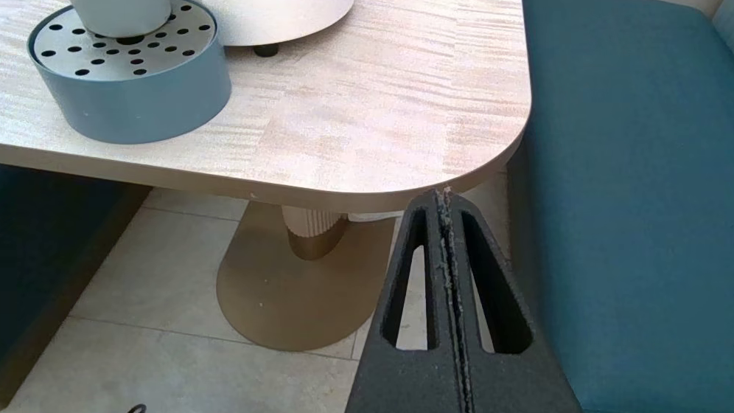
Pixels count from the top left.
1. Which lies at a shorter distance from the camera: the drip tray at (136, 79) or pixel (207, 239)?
The drip tray at (136, 79)
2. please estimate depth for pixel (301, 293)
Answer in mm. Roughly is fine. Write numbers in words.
One thousand one hundred nineteen millimetres
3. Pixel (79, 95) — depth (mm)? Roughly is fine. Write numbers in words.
Three hundred nineteen millimetres
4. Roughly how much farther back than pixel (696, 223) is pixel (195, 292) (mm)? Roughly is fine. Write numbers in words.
Four hundred ten millimetres
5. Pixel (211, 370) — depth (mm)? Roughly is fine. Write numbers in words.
One thousand seven millimetres
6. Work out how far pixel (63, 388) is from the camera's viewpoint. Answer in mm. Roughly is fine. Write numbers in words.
Nine hundred seventy-eight millimetres
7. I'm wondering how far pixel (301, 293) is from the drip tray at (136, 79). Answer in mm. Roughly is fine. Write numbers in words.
Eight hundred fifty-three millimetres
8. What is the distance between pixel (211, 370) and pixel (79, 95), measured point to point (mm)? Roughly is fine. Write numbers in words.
Eight hundred fifteen millimetres
